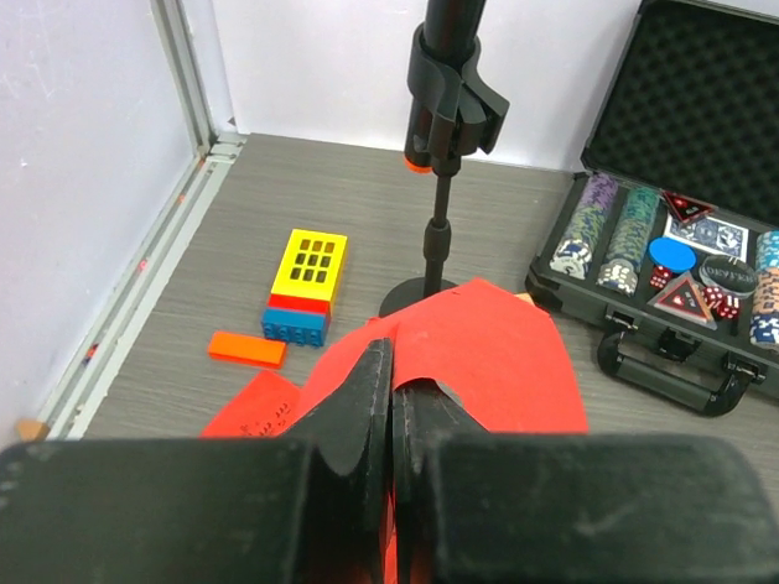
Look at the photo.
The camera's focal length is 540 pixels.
The side of the image the poker chip case at (762, 114) must move toward to reach the yellow-topped toy block at (313, 255) is the left.
Vertical direction in the photo, the yellow-topped toy block at (313, 255) to the poker chip case at (762, 114): up.
